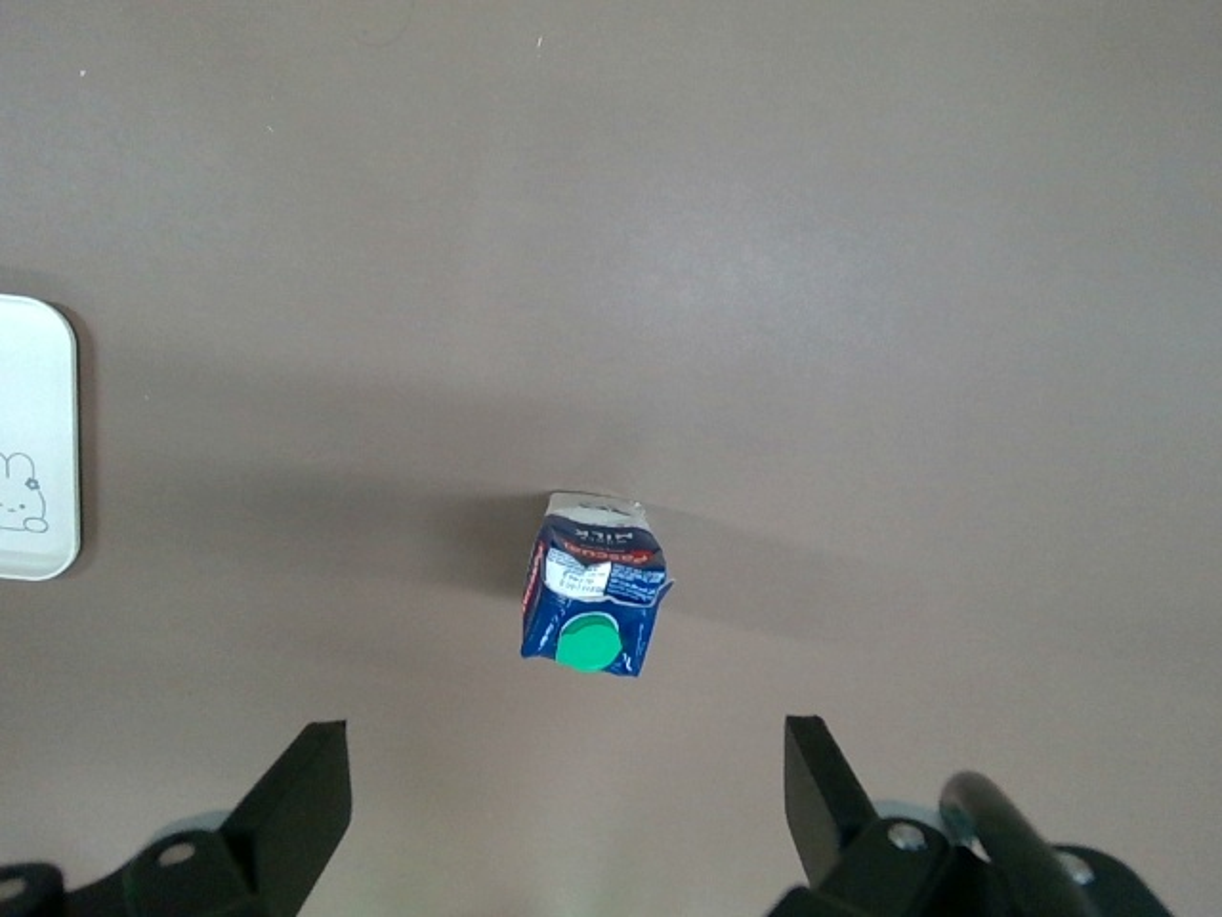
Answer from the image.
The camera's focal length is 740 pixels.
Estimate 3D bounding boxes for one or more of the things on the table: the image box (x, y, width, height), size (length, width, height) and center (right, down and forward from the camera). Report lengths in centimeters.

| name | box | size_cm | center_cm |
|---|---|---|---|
| blue milk carton | [521, 493, 149, 183] | [7.1, 6.7, 20.5] | [-1.2, 6.4, 48.1] |

